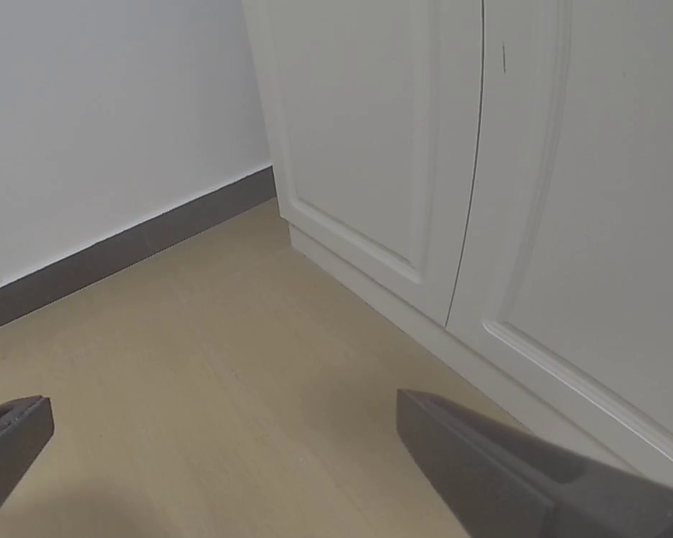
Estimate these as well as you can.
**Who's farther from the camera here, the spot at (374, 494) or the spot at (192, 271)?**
The spot at (192, 271)

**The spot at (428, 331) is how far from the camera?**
Around 0.584 metres

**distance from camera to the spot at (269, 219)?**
Around 0.921 metres

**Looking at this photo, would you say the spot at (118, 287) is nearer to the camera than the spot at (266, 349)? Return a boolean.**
False

